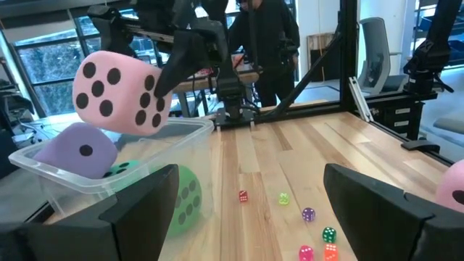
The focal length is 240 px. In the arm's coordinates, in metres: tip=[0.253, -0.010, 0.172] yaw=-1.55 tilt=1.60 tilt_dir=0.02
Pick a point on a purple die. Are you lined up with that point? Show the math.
Purple die: at (76, 151)
Going straight down, the gripper lands: below the picture
Offset right in the picture ≈ -0.224 m
Offset up in the picture ≈ 0.184 m
Picture right, in the arm's axes = (cos(yaw), sin(yaw)) = (cos(-1.55), sin(-1.55)) = (0.021, -1.000)
Picture up, in the arm's axes = (-sin(yaw), cos(yaw)) = (1.000, 0.021)
Move = offset right · picture right + offset up · picture up = -0.224 · (0.021, -1.000) + 0.184 · (1.000, 0.021) = (0.179, 0.228) m
Target = tip + move = (0.253, -0.010) + (0.179, 0.228) = (0.432, 0.218) m
Distance to move = √(0.179² + 0.228²) = 0.290 m
Lined up (within 0.02 m)? 0.290 ≥ 0.02, so no
